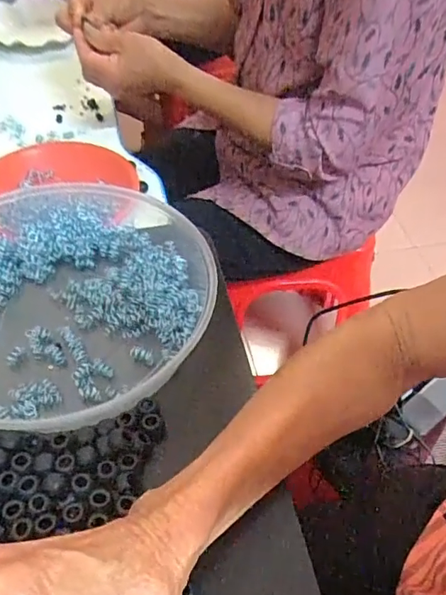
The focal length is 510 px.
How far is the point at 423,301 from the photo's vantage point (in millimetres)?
339

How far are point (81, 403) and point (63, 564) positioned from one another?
16.1 centimetres

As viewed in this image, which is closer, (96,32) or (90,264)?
(90,264)

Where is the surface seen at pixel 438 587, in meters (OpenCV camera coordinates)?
(0.160, 0.215, 0.348)

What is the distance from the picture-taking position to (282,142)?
66.0 cm

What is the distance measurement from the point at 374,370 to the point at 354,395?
2.1 cm

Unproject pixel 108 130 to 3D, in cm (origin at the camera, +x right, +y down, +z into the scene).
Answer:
(-17.1, -24.5, 80.2)

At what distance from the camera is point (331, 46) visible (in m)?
0.583

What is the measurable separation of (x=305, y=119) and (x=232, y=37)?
0.280 metres

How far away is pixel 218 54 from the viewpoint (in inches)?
34.71

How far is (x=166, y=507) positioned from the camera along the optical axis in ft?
0.766

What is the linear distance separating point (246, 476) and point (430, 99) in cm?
62.8

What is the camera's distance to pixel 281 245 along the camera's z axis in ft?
2.512

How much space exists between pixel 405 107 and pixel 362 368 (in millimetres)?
434

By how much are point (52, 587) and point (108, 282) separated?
25.9 cm

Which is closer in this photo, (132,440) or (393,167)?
(132,440)

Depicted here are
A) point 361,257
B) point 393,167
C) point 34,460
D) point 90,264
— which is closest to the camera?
point 34,460

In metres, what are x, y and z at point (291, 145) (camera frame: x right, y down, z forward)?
(0.085, -0.184, 0.657)

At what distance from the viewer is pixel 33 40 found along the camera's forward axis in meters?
0.992

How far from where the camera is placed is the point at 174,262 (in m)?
0.416

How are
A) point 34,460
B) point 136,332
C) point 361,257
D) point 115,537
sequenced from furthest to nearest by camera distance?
point 361,257 > point 136,332 > point 34,460 > point 115,537

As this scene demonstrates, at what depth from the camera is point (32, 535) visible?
0.900ft

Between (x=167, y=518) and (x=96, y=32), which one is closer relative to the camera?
(x=167, y=518)
